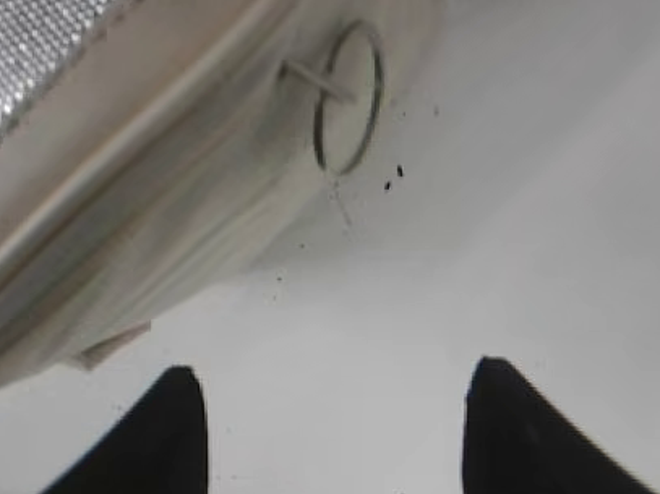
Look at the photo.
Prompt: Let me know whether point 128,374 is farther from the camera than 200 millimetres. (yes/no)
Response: Yes

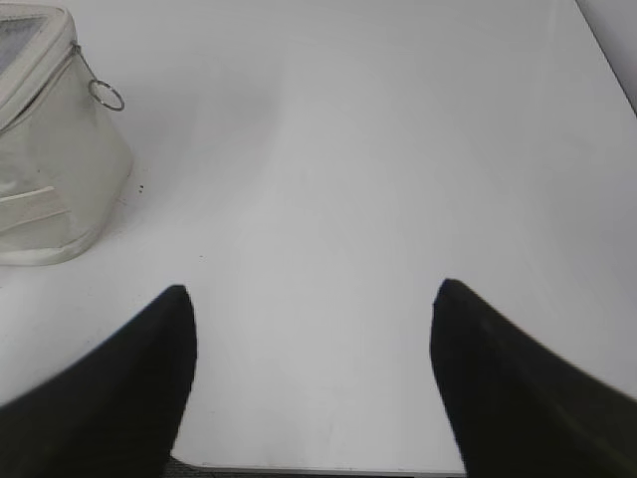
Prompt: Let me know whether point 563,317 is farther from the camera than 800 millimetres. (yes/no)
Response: No

